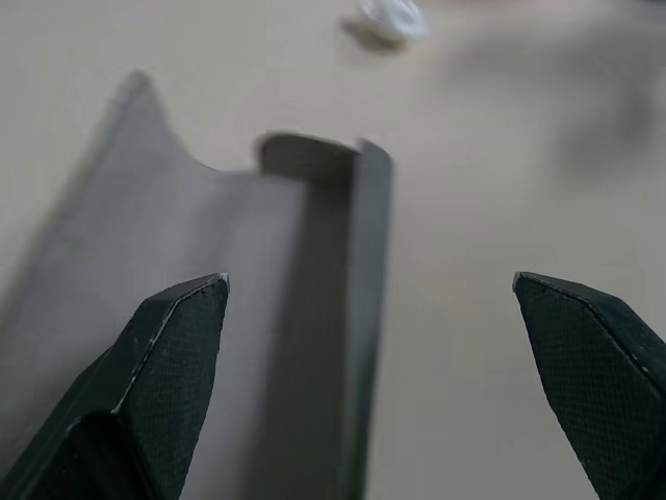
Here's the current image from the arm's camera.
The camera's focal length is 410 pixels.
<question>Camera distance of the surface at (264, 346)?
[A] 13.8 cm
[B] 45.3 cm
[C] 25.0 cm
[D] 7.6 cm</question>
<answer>[A] 13.8 cm</answer>
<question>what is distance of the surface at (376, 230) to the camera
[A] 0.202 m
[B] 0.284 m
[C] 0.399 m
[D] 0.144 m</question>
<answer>[D] 0.144 m</answer>
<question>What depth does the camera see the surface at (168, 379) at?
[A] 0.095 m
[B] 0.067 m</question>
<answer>[B] 0.067 m</answer>
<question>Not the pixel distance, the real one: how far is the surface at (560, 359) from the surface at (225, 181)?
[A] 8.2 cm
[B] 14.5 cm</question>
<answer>[B] 14.5 cm</answer>
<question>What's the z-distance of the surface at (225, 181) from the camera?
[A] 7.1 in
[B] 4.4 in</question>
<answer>[A] 7.1 in</answer>
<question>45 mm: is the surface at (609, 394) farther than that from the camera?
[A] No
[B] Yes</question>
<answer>[B] Yes</answer>
